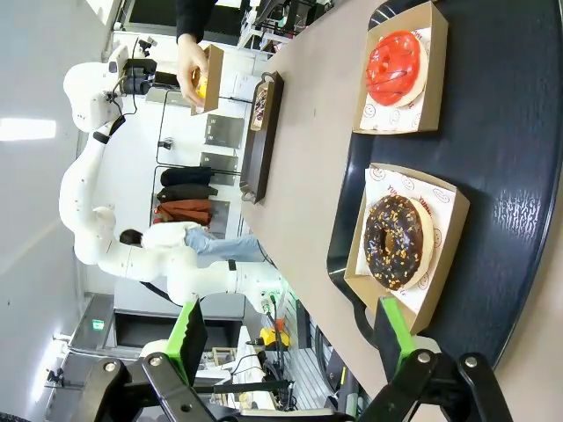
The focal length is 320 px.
**Would the spot at pixel (166, 217) be farther from the viewpoint than the chocolate donut seen at (398, 243)?
(1) Yes
(2) No**
1

**Could you estimate how far the spot at pixel (353, 156) is from the camera?
(1) 0.27 meters
(2) 0.41 meters**
2

**The spot at pixel (417, 281) is how far from the camera?
(1) 0.12 meters
(2) 0.60 meters
(3) 1.32 meters
(4) 0.27 meters**
4

**depth of the spot at pixel (167, 314)
(1) 14.99 meters
(2) 4.23 meters
(3) 7.97 meters
(4) 2.25 meters**
2

**Verify: the spot at pixel (214, 200) has smaller depth from the camera than the spot at pixel (105, 403).
(1) Yes
(2) No**
2

**Please tell me the depth of the spot at pixel (186, 125) as seen from the camera.
(1) 3.87 meters
(2) 2.24 meters**
1

**If you stretched a string from the spot at pixel (167, 314) straight to the spot at pixel (105, 403), how long would it be?
(1) 2.94 meters
(2) 7.34 meters
(3) 11.60 meters
(4) 4.65 meters**
4

**Quick check: how far is the chocolate donut seen at (398, 243) from the spot at pixel (214, 200)?
(1) 1.32 meters
(2) 2.34 meters
(3) 4.14 meters**
3

